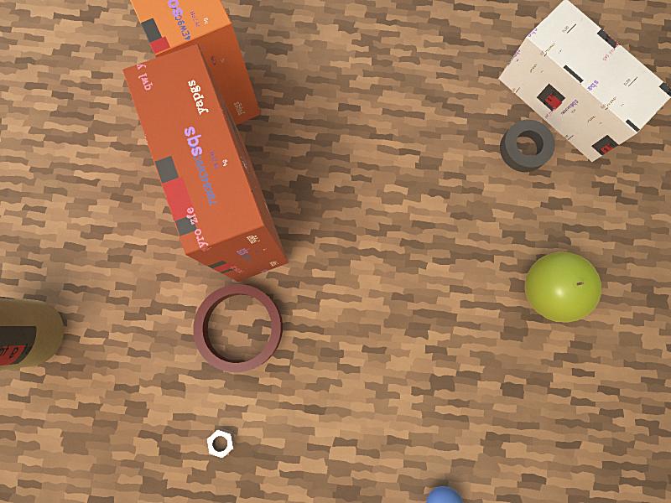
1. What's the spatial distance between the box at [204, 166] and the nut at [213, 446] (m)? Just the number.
0.325
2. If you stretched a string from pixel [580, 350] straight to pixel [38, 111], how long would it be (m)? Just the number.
0.707
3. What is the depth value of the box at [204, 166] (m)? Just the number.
0.383
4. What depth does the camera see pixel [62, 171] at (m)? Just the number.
0.606
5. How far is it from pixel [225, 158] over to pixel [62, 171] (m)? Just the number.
0.331
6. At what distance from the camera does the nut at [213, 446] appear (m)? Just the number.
0.550
